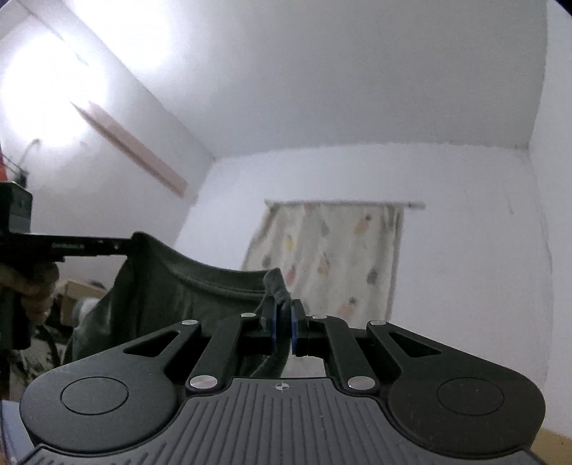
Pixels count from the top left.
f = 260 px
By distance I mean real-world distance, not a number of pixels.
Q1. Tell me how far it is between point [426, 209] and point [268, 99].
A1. 140 cm

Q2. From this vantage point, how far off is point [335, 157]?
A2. 211 cm

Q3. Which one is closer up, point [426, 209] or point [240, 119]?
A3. point [426, 209]

